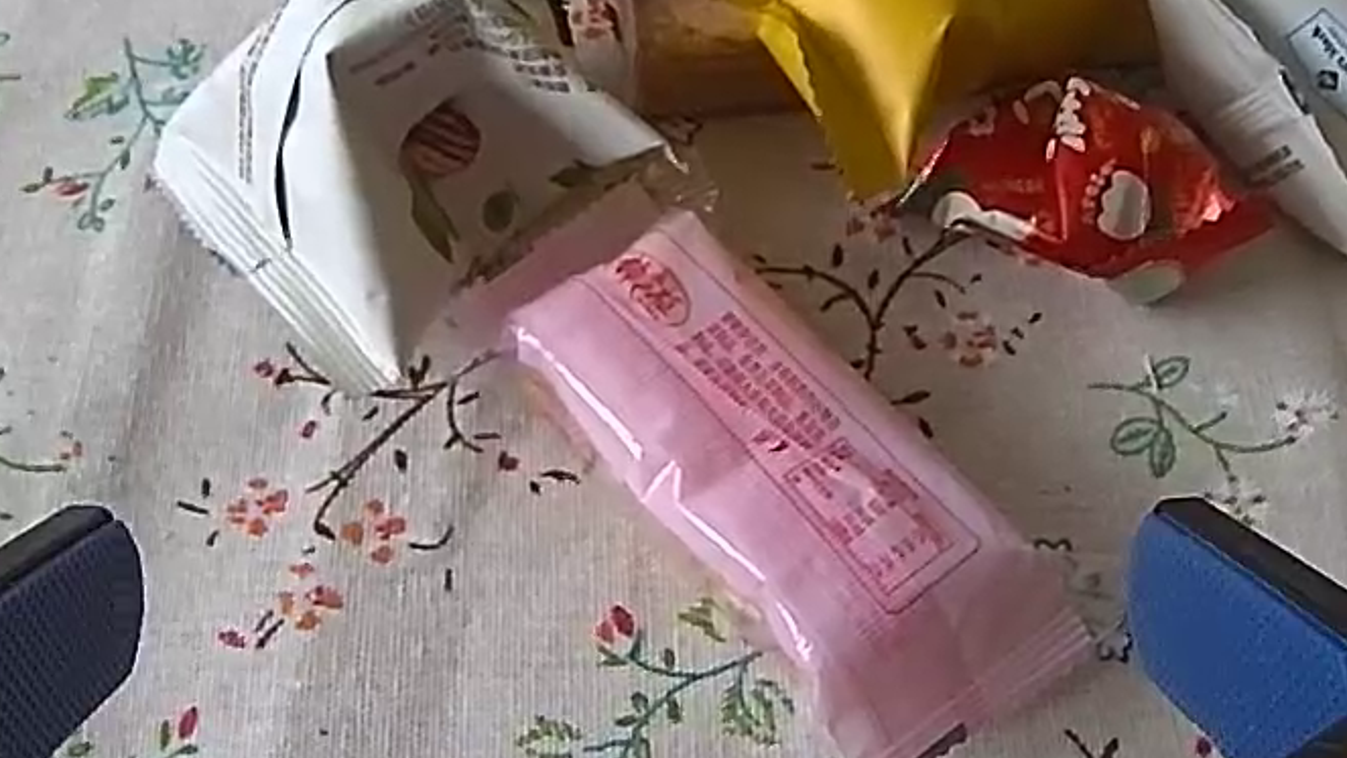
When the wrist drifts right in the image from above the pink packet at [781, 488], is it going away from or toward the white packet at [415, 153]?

away from

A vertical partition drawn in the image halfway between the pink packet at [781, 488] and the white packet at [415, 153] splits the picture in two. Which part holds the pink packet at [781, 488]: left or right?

right

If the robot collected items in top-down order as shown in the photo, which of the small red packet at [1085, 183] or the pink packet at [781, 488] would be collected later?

the pink packet

